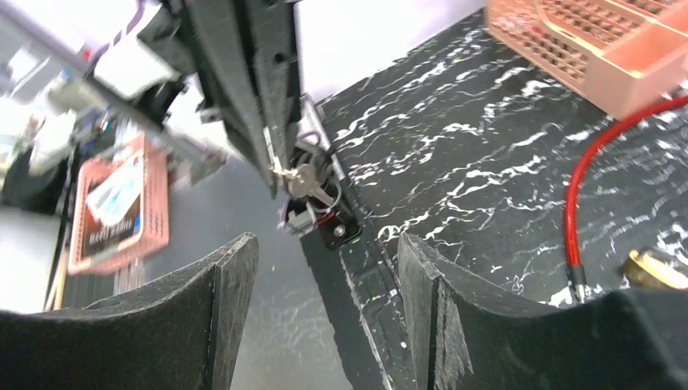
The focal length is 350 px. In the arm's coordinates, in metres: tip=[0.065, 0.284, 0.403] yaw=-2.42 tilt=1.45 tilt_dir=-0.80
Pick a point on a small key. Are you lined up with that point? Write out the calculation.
Small key: pixel (304, 186)
Going straight down, the gripper lands at: (456, 360)
Offset right in the image ≈ -0.034 m
Offset up in the image ≈ 0.060 m
Image right, in the arm's axes = (cos(yaw), sin(yaw)) = (cos(-2.42), sin(-2.42)) = (-0.751, -0.661)
Image up, in the arm's axes = (-sin(yaw), cos(yaw)) = (0.661, -0.751)
Move = offset right × image right + offset up × image up = -0.034 × (-0.751, -0.661) + 0.060 × (0.661, -0.751) = (0.065, -0.023) m
New position = tip + move = (0.065, 0.284) + (0.065, -0.023) = (0.130, 0.261) m
Distance to move = √(0.065² + (-0.023)²) = 0.069 m
Lined up (within 0.02 m)? 0.069 ≥ 0.02, so no
